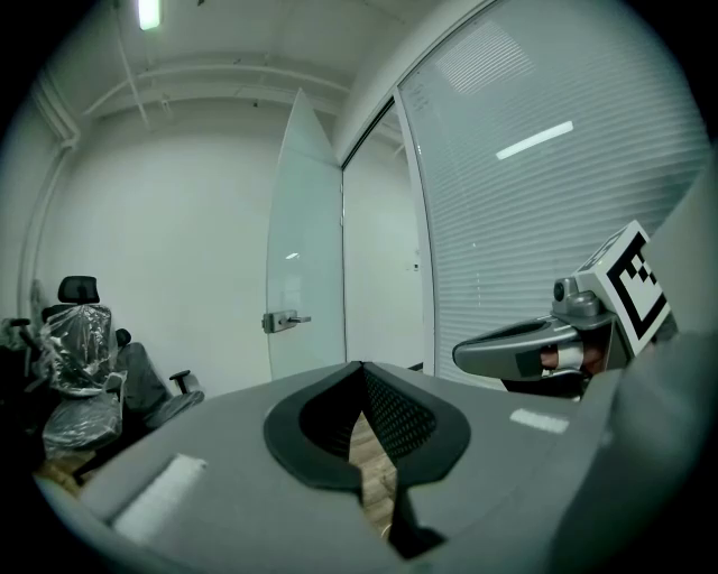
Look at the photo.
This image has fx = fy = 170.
From where the picture was taken, pixel <509, 256> is about 0.371 meters away.
Weighing pixel <449, 302> against pixel <314, 205> for camera distance, the nearer is pixel <449, 302>.
From where the picture was taken, pixel <445, 222> is about 0.530 meters away.
Pixel <463, 261> has a depth from the camera of 0.483 meters.
From the viewpoint of this photo, pixel <212, 212> is 1.069 meters away.
Measured in 3D, the distance from pixel <449, 302> to pixel <463, 261> is 0.140 meters.
The vector from pixel <314, 205> to pixel <212, 212> has a length of 0.980 meters.
